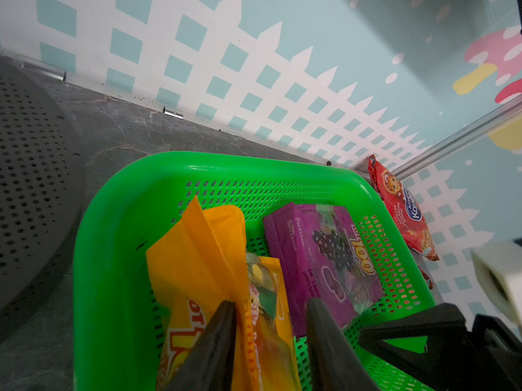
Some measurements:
[request] Turned upside down, would this picture show the dark perforated disc at (18, 165) on the gripper's left?
[reply] no
[request] If the image is split into two equal columns numbered 0 and 1 from the left, which holds the dark perforated disc at (18, 165), column 0 or column 1?
[reply] column 0
